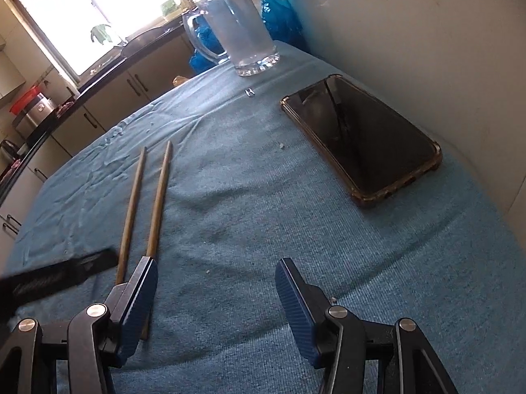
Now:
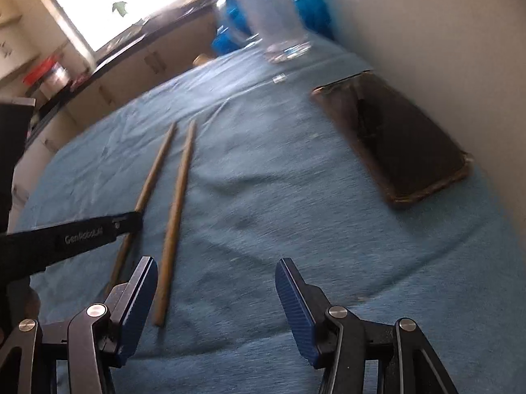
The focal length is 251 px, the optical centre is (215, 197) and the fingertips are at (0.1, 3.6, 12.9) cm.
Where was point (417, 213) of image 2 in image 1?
[386, 209]
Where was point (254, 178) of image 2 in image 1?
[226, 191]
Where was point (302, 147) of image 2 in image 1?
[271, 158]
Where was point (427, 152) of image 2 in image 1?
[394, 147]
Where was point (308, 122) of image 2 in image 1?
[276, 132]
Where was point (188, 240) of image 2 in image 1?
[167, 255]
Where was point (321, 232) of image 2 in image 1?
[291, 237]
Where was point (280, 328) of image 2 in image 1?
[255, 333]
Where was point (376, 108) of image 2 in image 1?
[345, 109]
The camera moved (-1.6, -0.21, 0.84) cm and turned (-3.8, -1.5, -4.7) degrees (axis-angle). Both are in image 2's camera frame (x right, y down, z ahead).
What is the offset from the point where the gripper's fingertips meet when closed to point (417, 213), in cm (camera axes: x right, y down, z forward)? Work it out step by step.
In image 1: (386, 209)
Lens distortion: too large to triangulate
Depth by eye ≈ 11.8 cm
Right of the camera ≈ 12.6 cm
Down from the camera ≈ 1.0 cm
From the fingertips = (right, down, depth) - fingertips = (12.6, 1.0, 11.8) - (0.1, 3.6, 12.9) = (12.5, -2.6, -1.1) cm
If I closed now, would that point be between the fingertips? no
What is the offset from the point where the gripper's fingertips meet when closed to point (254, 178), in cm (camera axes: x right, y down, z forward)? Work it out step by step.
In image 1: (226, 191)
Lens distortion: small
With the camera's turn undone = (226, 191) rotated by (3.8, 1.5, 4.7) degrees = (234, 175)
Disparity in x = 234 - 254 = -20 px
Pixels from centre = 234 - 215 = 19 px
Depth = (focal length · move right - pixels from centre · move ahead) / disparity = (251 · (-1.6) - 19 · 0.84) / (-20) = (-401.6 - 15.96) / (-20) = -417.56 / (-20) = 20.9 cm
Right of the camera = (x - centre x) · depth / focal length = (254 - 215) · 20.9 / 251 = 3.2 cm
Down from the camera = (y - centre y) · depth / focal length = (178 - 197) · 20.9 / 251 = -1.6 cm
From the fingertips = (right, down, depth) - fingertips = (3.2, -1.6, 20.9) - (0.1, 3.6, 12.9) = (3.1, -5.2, 8.0) cm
If I closed now, would that point be between the fingertips? no
